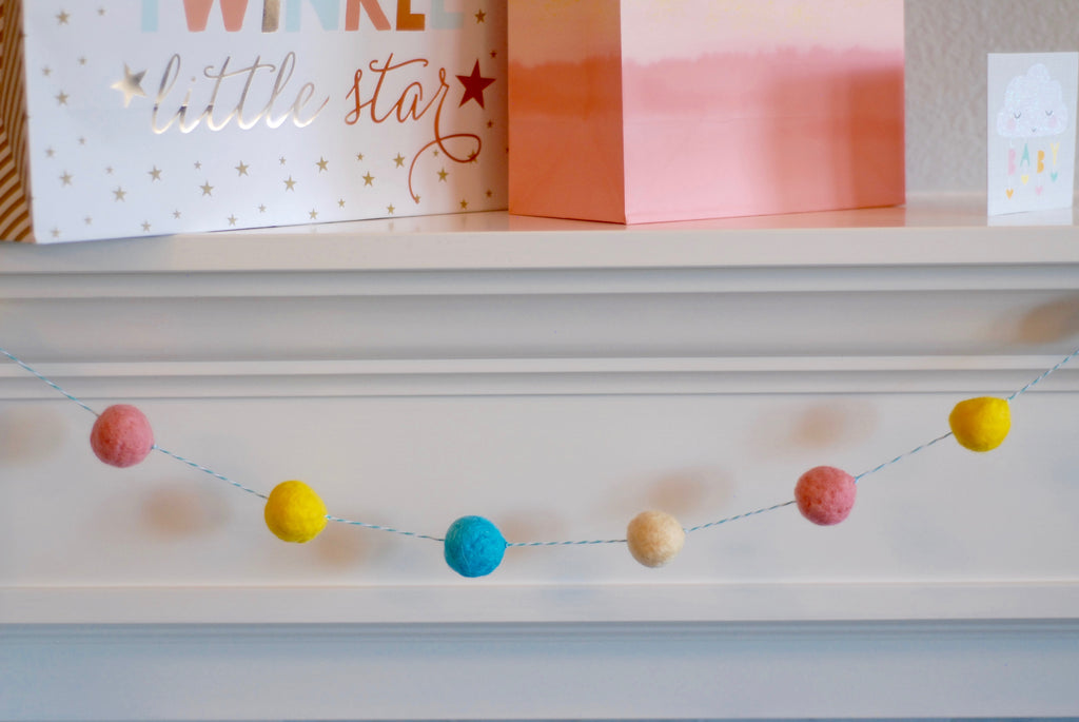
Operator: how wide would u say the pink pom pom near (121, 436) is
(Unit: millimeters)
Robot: 24 mm.
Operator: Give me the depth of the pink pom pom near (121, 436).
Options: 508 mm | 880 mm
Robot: 508 mm
